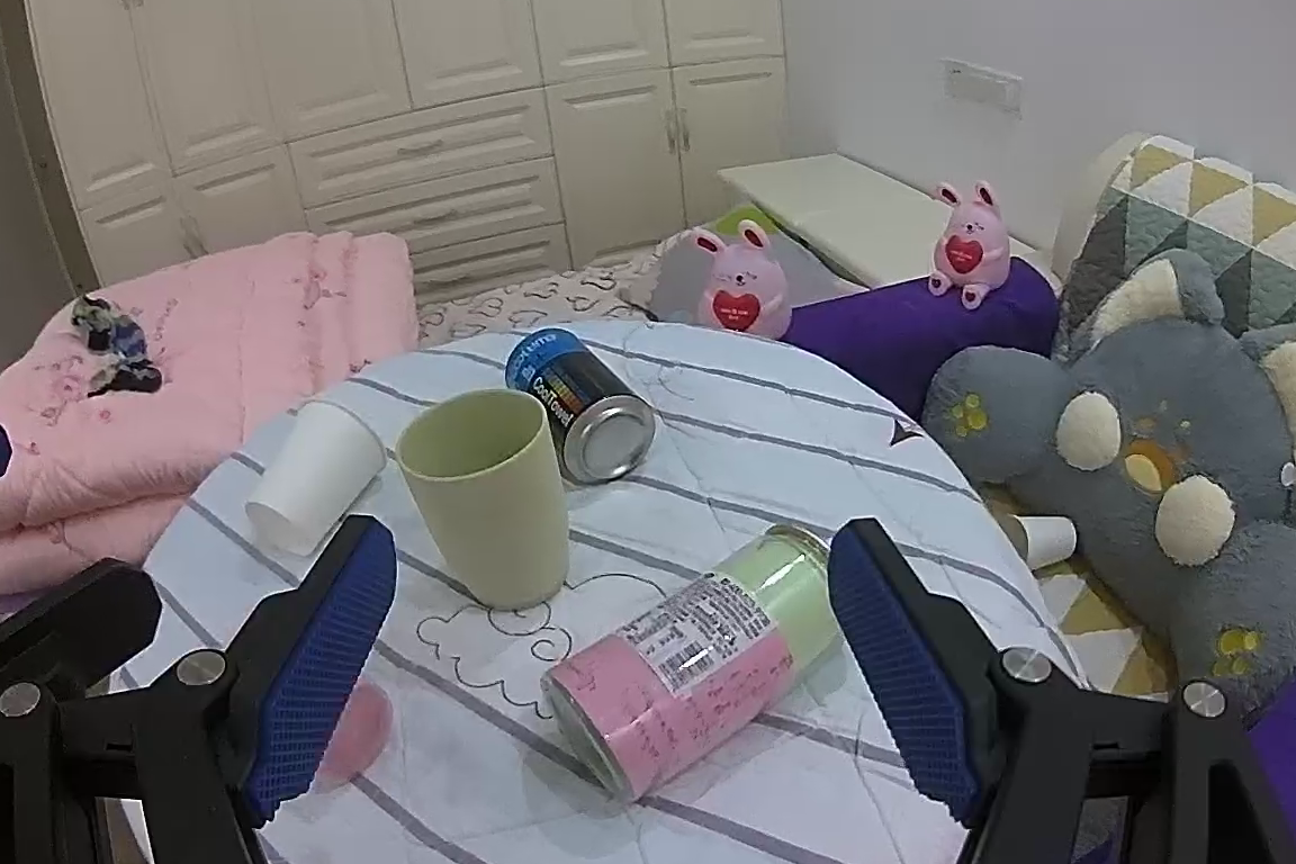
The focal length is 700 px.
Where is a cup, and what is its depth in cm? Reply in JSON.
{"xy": [518, 524], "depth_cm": 32.7}
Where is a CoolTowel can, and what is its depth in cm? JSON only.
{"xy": [605, 429], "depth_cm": 42.2}
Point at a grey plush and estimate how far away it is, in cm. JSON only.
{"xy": [1198, 408], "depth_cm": 53.5}
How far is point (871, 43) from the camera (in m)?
1.60
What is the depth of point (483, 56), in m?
1.89
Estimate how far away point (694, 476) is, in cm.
43.7
